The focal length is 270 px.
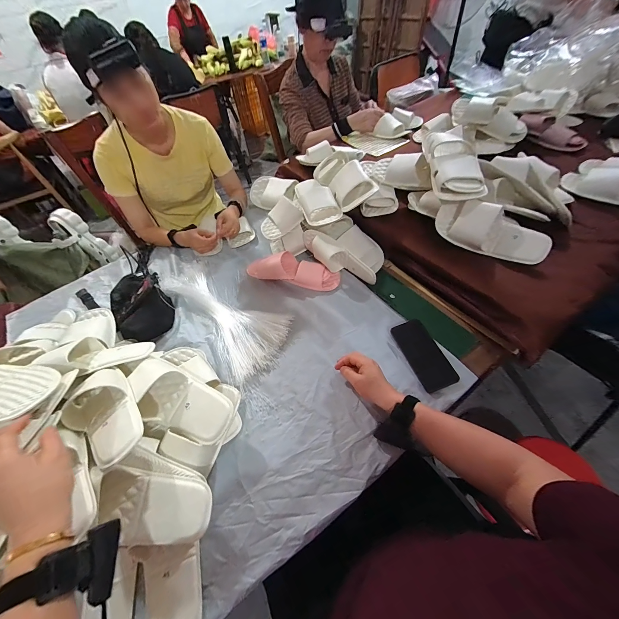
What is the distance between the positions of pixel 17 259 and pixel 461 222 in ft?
5.24

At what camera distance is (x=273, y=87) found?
1219 millimetres

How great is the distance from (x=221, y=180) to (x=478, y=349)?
3.303 feet

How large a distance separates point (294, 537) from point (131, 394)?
36.9cm

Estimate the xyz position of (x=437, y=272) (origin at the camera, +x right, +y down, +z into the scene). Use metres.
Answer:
(0.308, -0.090, 0.659)

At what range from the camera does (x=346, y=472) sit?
1.639ft

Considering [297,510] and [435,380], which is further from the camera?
[435,380]

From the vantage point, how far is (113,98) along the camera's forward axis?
68.3cm

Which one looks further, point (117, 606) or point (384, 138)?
point (384, 138)

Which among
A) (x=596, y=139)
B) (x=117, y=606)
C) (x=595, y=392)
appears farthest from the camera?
(x=595, y=392)

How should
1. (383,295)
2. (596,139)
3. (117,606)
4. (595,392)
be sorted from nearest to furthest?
(117,606), (383,295), (596,139), (595,392)

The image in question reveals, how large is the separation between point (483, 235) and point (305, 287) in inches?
17.46

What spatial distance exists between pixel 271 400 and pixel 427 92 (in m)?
1.94

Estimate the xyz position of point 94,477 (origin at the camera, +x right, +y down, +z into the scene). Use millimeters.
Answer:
(-315, 246, 401)

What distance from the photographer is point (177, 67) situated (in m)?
1.81

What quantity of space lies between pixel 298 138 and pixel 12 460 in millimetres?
1296

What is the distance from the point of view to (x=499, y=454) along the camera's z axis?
1.325ft

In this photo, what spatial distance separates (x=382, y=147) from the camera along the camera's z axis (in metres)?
1.01

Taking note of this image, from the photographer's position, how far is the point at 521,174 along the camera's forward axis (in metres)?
0.66

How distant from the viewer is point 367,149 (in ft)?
3.36

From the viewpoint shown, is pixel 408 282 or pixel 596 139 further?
pixel 596 139

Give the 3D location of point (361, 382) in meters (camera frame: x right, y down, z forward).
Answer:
(0.101, 0.140, 0.526)

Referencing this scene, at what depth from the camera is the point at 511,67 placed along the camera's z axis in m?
1.14
